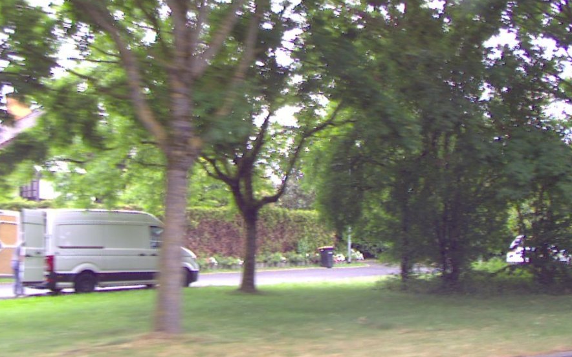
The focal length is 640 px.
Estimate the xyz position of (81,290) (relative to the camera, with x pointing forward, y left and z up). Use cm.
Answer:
(1630, 544, -285)

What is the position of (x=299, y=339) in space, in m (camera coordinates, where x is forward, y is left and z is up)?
(7.98, -0.16, -1.93)

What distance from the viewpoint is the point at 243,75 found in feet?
33.3

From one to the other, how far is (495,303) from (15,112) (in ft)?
31.7

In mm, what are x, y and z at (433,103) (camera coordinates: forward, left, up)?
(12496, -2646, 1314)

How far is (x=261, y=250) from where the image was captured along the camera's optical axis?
3271 cm

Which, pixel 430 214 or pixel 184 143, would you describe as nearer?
pixel 184 143

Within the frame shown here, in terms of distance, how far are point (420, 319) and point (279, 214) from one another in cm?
2400

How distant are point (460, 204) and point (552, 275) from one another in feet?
10.8

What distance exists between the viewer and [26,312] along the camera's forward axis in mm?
10314

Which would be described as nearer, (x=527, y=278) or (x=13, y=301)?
(x=13, y=301)

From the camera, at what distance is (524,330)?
9.05 meters

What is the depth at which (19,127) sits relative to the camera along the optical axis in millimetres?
10548

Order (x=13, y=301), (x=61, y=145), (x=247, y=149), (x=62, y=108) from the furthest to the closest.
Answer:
1. (x=247, y=149)
2. (x=13, y=301)
3. (x=61, y=145)
4. (x=62, y=108)

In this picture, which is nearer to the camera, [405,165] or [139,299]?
[139,299]

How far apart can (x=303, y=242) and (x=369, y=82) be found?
2491 centimetres

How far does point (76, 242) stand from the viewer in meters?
17.8

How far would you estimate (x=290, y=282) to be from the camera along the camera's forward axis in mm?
18968

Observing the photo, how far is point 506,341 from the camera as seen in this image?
8063 mm

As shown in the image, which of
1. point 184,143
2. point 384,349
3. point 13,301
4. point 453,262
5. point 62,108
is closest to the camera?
point 384,349

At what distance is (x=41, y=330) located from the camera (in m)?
8.17

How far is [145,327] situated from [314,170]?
13.8m

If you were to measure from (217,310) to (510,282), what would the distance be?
1056cm
